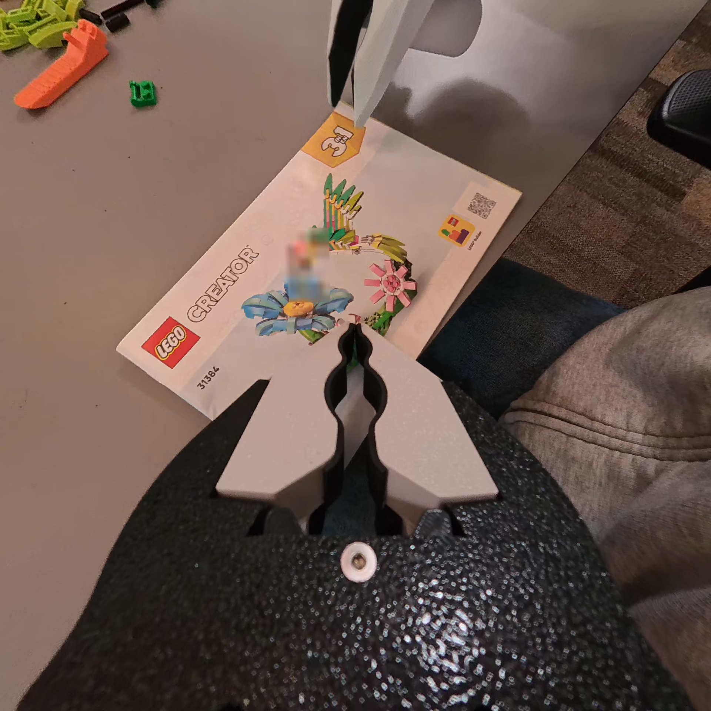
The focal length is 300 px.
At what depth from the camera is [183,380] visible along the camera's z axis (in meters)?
0.15

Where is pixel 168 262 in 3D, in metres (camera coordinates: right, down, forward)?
(-0.105, -0.052, 0.168)

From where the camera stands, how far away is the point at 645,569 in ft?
0.39

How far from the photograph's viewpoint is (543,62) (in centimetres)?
20.1

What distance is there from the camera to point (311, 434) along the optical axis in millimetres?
77

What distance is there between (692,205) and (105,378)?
1.59 metres

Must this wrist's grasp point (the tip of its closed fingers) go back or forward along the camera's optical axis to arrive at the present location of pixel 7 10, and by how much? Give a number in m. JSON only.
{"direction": "forward", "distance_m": 0.063}

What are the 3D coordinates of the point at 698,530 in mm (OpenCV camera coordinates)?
(121, 62, 105)

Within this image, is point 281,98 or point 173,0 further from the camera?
point 173,0

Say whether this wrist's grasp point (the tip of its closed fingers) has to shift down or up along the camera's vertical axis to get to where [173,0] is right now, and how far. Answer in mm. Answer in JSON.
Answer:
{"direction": "up", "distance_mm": 243}

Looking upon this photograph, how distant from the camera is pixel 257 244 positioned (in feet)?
0.56

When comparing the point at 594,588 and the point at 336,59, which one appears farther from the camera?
the point at 336,59

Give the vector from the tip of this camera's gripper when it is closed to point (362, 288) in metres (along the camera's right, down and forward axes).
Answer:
(0.004, -0.021, 0.011)

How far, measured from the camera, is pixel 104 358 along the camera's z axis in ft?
0.51

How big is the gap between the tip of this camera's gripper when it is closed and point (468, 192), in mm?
108

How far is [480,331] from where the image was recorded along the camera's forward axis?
29.9cm

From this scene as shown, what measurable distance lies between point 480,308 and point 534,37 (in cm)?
19.8

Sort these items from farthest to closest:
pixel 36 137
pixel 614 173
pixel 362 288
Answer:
pixel 614 173, pixel 36 137, pixel 362 288

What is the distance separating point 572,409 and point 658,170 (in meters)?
1.41

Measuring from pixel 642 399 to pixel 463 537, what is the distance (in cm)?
19.1

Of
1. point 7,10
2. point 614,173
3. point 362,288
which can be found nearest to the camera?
point 362,288

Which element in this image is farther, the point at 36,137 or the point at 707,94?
the point at 707,94

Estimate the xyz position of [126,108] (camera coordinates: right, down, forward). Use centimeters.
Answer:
(-14.9, -16.1, 19.4)

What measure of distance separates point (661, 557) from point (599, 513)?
48 millimetres

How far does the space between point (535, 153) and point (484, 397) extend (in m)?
0.20

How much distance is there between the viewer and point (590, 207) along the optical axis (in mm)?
997

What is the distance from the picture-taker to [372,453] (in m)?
0.07
